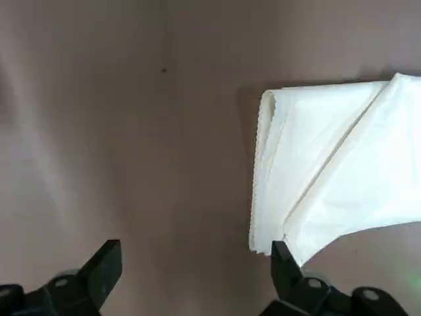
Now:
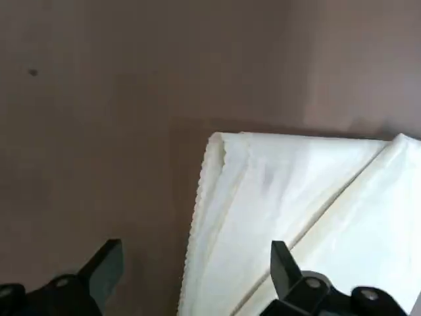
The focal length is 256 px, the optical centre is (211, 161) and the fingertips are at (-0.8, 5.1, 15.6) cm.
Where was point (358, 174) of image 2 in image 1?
[367, 108]
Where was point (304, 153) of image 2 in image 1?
[327, 98]
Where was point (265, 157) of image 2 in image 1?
[301, 103]
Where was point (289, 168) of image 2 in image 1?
[317, 110]
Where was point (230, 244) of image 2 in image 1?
[281, 167]
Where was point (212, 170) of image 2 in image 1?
[266, 116]
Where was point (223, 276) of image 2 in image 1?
[278, 190]
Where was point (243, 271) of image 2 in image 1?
[291, 186]
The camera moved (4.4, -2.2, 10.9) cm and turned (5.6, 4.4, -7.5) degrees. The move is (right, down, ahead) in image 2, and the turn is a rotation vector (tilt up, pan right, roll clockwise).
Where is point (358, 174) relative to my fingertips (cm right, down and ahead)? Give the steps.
Match in image 1: (367, 108)
Lens distortion: small
Corrected for the turn = (367, 108) rotated by (-5.6, -4.4, 7.5) degrees = (343, 154)
Shift in y = 154 - 174 = -20 px
Pixels from centre = 154 - 161 = -7 px
Depth = (focal length * move down - pixels from centre * move ahead) / shift = (256 * (-2.2) - (-7) * 10.9) / (-20) = (-563.2 - (-76.3)) / (-20) = -486.9 / (-20) = 24.3 cm
Right of the camera ≈ 14.1 cm
Down from the camera ≈ 1.2 cm
Offset = (right, down, depth) - fingertips = (14.1, 1.2, 24.3) - (-0.8, 5.1, 15.6) = (14.9, -3.9, 8.7) cm
Between the fingers? no
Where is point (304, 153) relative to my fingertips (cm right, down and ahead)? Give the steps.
Match in image 1: (327, 98)
Lens distortion: small, but the point shifts too little to triangulate reliably
Estimated depth ≈ 20.9 cm
Right of the camera = (x - centre x) * depth / focal length = (304 - 211) * 20.9 / 256 = 7.6 cm
Down from the camera = (y - centre y) * depth / focal length = (153 - 161) * 20.9 / 256 = -0.7 cm
Offset = (right, down, depth) - fingertips = (7.6, -0.7, 20.9) - (-0.8, 5.1, 15.6) = (8.4, -5.8, 5.3) cm
Between the fingers? no
